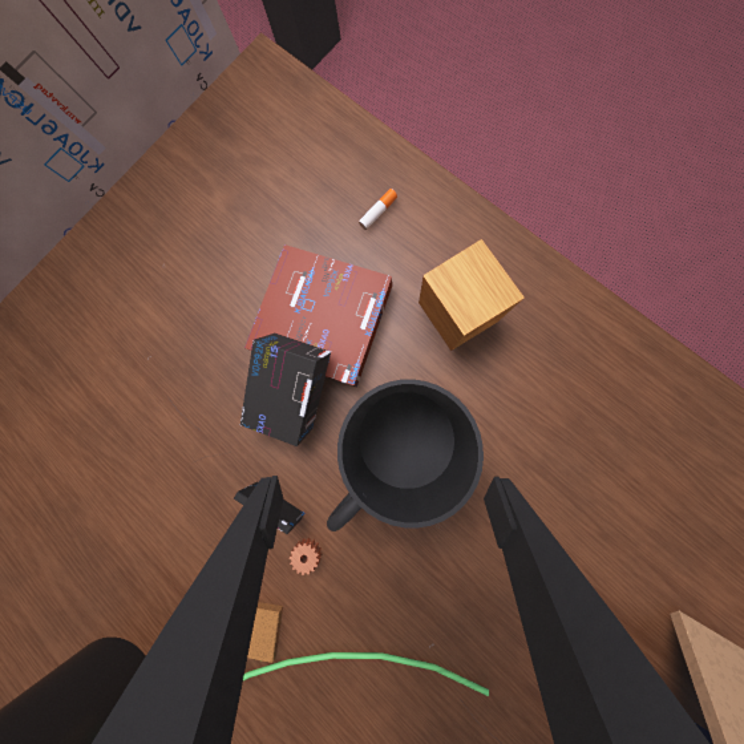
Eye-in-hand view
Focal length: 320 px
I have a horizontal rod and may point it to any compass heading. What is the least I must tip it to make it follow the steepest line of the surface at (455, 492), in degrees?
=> 90
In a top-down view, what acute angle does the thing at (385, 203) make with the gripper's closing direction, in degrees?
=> 47
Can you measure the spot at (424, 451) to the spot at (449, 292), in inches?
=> 5.3
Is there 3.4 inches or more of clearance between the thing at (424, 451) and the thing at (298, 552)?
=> no
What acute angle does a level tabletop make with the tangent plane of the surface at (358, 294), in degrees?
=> 0
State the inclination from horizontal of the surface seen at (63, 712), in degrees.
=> 90
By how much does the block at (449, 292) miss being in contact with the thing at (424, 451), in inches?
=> 1.8
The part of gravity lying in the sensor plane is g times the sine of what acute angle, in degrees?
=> 9
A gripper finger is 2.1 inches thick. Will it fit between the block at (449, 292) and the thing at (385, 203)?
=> yes
